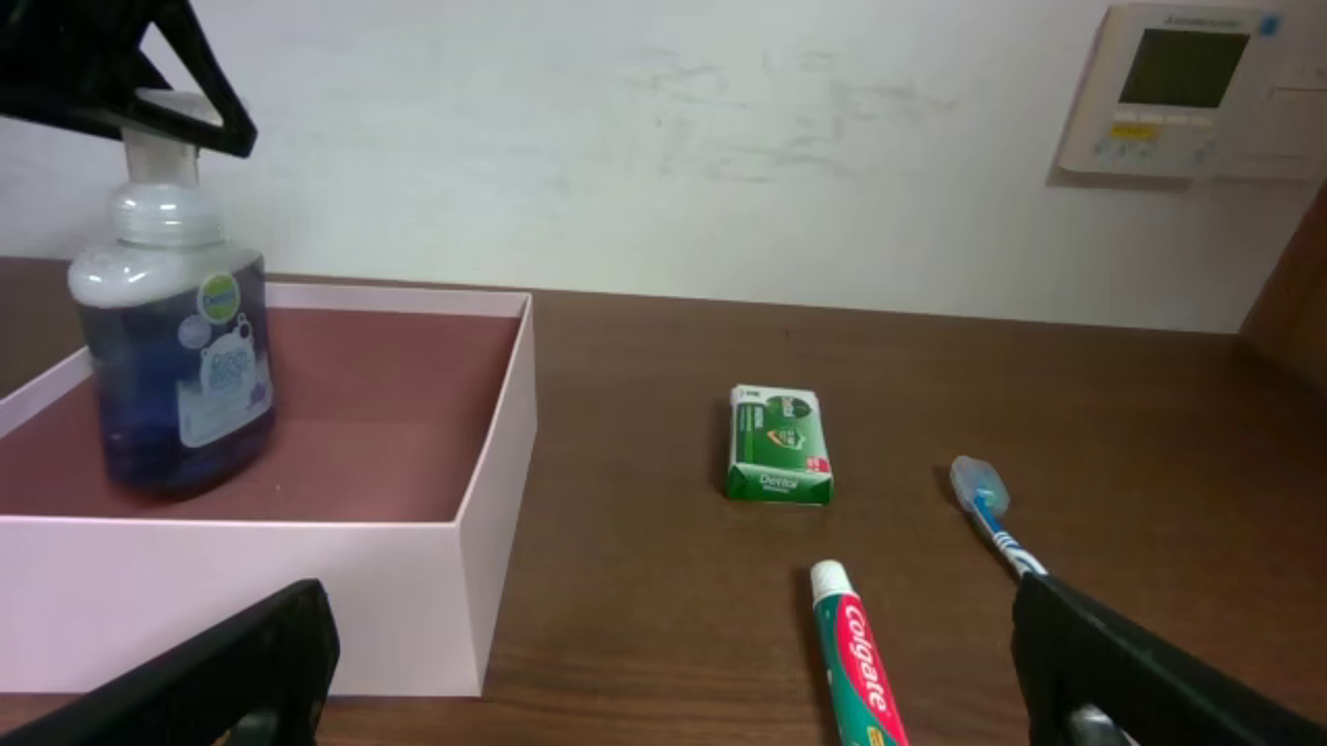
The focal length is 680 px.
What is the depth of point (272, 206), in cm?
59.6
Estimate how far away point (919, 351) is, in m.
0.563
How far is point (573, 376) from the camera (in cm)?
48.9
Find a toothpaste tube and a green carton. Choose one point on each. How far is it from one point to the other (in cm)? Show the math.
Toothpaste tube: at (855, 664), depth ~ 26.6 cm
Green carton: at (780, 473), depth ~ 36.5 cm
Gap across the image ~ 6.2 cm
Depth gap = 36.5 - 26.6 = 9.9 cm
Total distance = sqrt(gap across the image**2 + depth gap**2) = sqrt(6.2**2 + 9.9**2) = 11.7 cm
